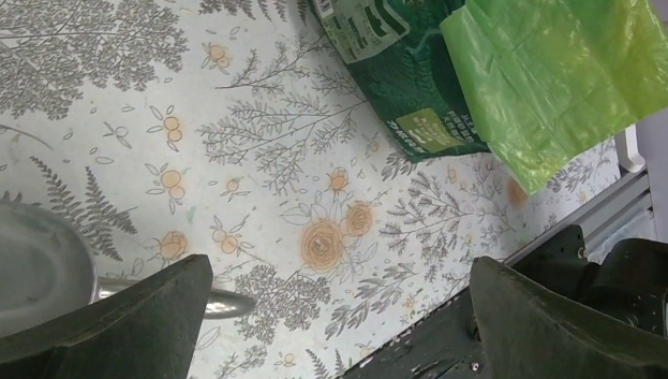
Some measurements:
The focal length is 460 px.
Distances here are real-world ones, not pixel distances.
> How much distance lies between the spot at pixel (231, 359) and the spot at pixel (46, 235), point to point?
145 mm.
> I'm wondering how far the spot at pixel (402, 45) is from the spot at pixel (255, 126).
119 mm.
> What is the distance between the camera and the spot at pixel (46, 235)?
270 mm.
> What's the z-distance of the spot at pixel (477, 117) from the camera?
272 mm.
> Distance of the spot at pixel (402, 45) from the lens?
305 mm.
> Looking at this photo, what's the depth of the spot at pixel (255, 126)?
342 mm.
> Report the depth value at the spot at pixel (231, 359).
327 mm.
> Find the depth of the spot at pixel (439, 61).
300 mm.
